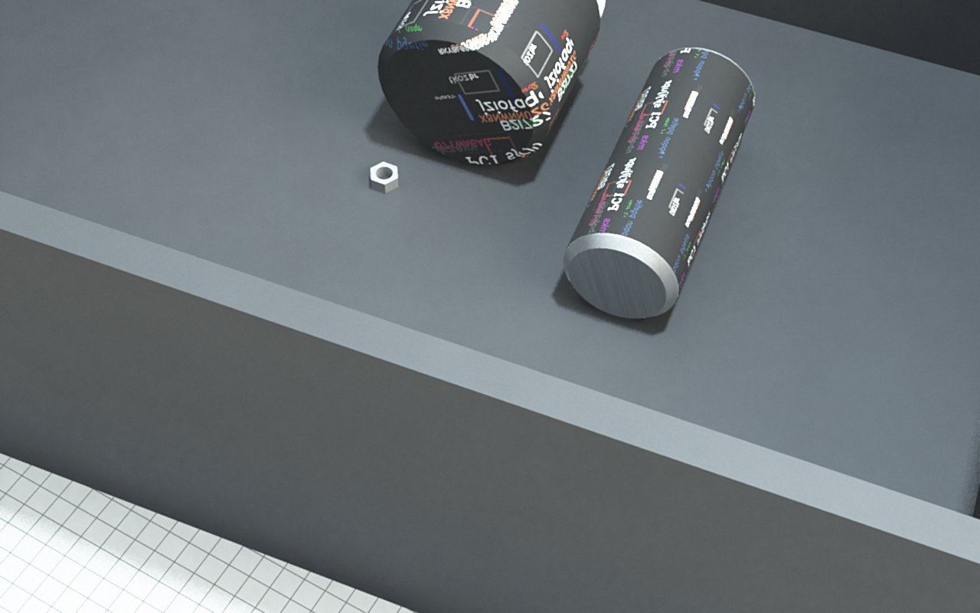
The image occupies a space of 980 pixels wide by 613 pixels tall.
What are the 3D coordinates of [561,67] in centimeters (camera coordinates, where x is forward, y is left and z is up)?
(65.1, -3.3, 11.1)

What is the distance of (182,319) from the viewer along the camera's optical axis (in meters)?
0.447

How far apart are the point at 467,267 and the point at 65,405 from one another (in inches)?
7.93

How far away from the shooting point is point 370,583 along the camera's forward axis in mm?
549

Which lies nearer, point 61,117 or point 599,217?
point 599,217

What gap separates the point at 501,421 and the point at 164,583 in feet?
0.677

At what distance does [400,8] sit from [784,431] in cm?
31.9

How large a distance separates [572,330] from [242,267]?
0.156m

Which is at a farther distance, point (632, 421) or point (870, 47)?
point (870, 47)

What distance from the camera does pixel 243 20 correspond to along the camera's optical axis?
75.4 centimetres

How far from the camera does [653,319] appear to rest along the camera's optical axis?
63.8 centimetres

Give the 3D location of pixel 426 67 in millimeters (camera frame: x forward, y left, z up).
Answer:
(646, 29, 110)

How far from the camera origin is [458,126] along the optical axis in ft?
2.195

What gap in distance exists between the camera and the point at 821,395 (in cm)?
61.4

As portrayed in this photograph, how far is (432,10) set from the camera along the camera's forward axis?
0.637 m

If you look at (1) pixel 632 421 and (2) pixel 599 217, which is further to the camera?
(2) pixel 599 217

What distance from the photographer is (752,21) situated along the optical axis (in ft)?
2.492

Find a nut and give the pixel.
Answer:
(384, 172)
